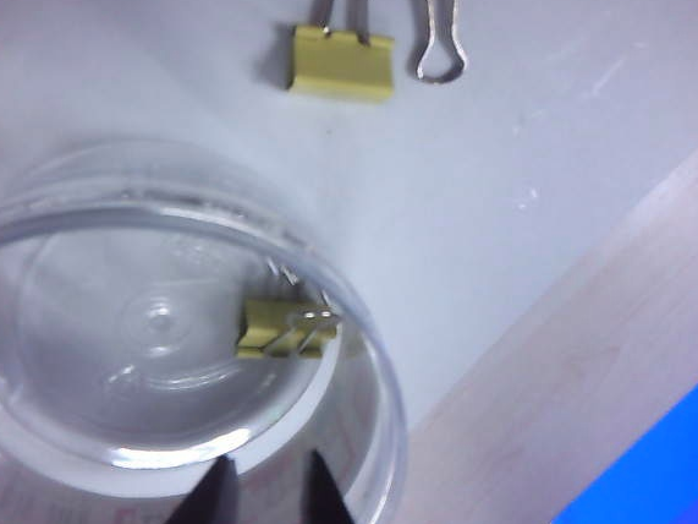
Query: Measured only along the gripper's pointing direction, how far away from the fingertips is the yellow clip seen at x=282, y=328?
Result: 0.058 m
